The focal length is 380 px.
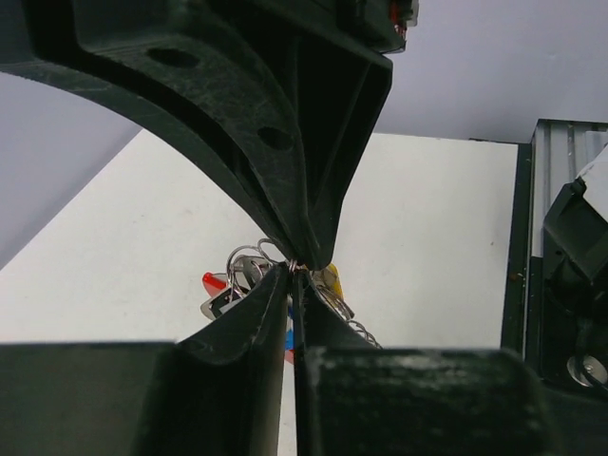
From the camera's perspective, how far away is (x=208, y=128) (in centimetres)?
9.5

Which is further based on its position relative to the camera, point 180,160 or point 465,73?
point 180,160

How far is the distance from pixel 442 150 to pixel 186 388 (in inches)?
23.23

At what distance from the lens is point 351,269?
18.09 inches

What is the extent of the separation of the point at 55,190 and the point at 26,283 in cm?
18.6

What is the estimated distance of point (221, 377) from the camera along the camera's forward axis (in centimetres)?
4.5

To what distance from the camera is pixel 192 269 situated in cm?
50.8

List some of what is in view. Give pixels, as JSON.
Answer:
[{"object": "keyring", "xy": [249, 258]}]

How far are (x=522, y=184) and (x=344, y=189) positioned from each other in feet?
1.489

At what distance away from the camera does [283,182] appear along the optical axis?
0.105 metres

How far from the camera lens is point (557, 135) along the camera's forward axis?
544 mm

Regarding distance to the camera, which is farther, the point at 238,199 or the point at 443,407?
the point at 238,199

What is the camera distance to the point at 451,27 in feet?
1.688

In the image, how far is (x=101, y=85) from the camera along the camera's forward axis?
0.074 m

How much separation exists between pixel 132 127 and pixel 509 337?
767 mm

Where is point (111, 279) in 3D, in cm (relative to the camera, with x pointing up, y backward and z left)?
(-6.7, -52.2, 26.8)

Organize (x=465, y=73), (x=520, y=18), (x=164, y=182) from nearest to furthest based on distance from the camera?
(x=520, y=18), (x=465, y=73), (x=164, y=182)

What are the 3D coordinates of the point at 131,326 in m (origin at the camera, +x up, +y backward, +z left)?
(-0.118, -0.466, 0.214)
